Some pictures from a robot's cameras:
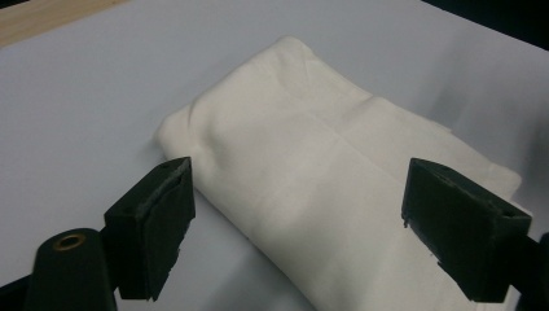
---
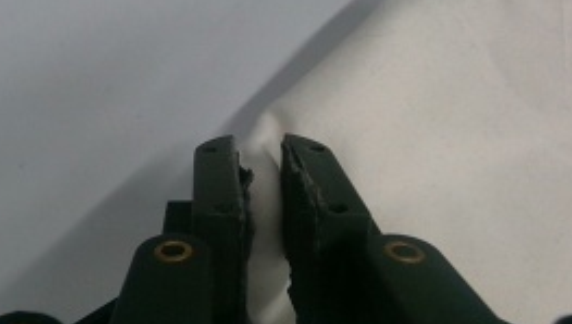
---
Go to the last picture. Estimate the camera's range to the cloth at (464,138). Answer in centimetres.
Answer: 10.2
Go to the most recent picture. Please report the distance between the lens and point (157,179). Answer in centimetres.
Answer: 11.9
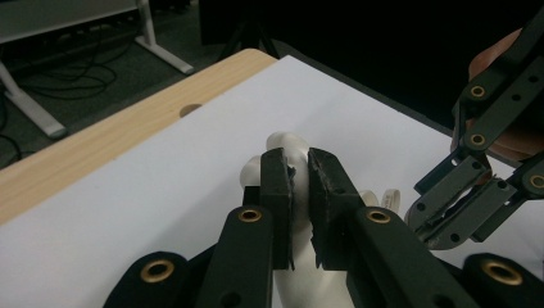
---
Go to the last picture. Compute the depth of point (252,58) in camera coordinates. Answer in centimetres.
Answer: 61.0
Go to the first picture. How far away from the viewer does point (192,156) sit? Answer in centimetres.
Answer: 16.0
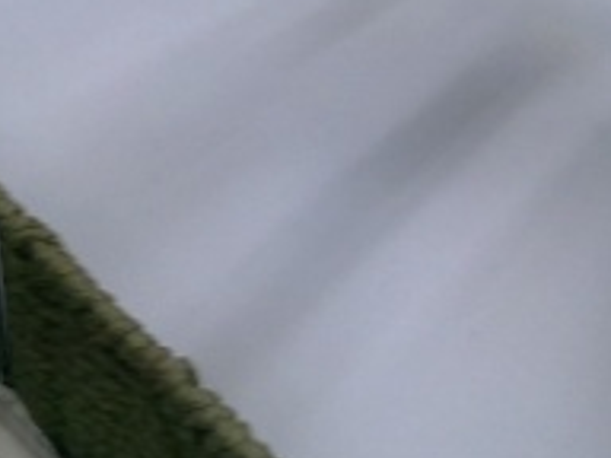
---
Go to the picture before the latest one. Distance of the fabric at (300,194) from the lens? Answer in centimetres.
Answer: 9.8
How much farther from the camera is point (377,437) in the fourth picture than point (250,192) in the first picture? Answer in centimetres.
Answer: 10.9
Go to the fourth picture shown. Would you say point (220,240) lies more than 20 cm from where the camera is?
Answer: Yes
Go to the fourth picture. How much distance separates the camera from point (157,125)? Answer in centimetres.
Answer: 31.0
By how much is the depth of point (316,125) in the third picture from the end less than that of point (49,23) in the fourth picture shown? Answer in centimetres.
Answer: 24.0
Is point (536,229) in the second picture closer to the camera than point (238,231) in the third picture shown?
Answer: No
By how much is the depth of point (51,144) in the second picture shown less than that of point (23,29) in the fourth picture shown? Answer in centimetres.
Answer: 20.9
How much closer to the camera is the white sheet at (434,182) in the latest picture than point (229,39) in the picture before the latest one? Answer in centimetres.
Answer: 133.4
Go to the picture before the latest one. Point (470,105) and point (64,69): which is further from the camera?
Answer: point (64,69)
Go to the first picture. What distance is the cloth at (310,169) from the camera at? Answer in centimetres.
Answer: 16.1
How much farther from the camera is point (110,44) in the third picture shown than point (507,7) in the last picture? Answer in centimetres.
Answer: 133.0
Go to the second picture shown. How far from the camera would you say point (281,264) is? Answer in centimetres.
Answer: 8.6
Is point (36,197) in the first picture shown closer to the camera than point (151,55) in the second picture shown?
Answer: No
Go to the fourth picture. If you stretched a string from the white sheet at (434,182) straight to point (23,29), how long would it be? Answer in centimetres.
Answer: 21.0
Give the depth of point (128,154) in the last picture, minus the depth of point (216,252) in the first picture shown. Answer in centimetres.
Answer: 14.8
